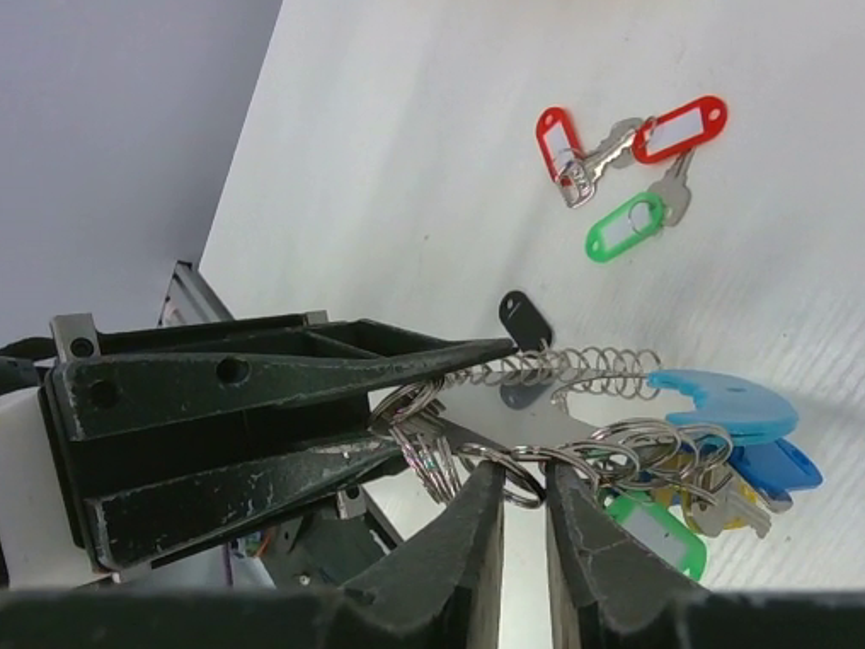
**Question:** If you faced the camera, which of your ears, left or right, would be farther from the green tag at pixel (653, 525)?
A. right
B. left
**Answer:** A

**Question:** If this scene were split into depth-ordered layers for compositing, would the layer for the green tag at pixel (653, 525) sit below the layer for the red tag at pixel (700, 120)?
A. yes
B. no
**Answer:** B

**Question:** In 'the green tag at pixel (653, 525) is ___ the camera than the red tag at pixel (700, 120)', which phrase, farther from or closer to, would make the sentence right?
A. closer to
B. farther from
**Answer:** A

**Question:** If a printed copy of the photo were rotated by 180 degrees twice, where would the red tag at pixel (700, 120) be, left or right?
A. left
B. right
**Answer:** B

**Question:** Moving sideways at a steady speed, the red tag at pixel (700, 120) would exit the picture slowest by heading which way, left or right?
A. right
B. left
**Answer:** B

